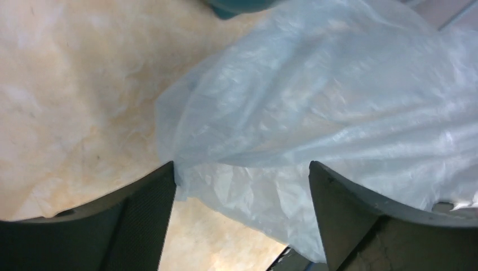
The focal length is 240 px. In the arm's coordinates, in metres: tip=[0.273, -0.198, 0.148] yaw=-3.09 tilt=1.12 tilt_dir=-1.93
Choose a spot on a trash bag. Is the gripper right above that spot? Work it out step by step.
Trash bag: pixel (341, 90)
Spot straight below the gripper: (160, 163)
Offset right in the image ≈ 0.116 m
Offset up in the image ≈ 0.068 m
Image right, in the arm's axes = (cos(yaw), sin(yaw)) = (cos(-3.09), sin(-3.09)) = (-0.999, -0.052)
Image up, in the arm's axes = (-sin(yaw), cos(yaw)) = (0.052, -0.999)
Move = offset right × image right + offset up × image up = 0.116 × (-0.999, -0.052) + 0.068 × (0.052, -0.999) = (-0.112, -0.074) m
New position = tip + move = (0.273, -0.198) + (-0.112, -0.074) = (0.161, -0.272) m
Distance to move = √((-0.112)² + (-0.074)²) = 0.134 m
Lined up (within 0.02 m)? 0.134 ≥ 0.02, so no
